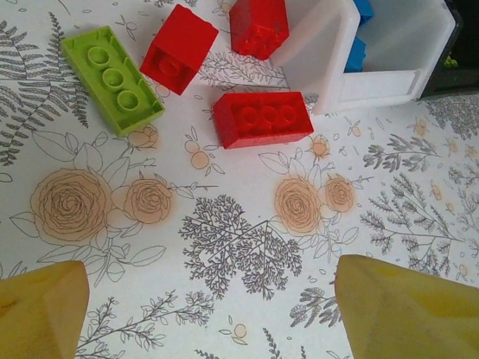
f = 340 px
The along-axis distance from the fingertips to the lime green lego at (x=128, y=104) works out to 0.120 meters.
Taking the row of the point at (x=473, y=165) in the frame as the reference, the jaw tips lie below it.
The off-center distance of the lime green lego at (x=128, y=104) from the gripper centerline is 0.047 meters left.
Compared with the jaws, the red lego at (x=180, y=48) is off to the left.
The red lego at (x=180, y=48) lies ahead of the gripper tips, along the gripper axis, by 0.138 meters.
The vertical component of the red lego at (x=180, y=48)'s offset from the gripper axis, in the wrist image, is 0.040 meters up.
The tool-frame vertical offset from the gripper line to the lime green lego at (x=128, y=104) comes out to 0.011 meters up.
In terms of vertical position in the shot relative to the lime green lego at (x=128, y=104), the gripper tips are further down.
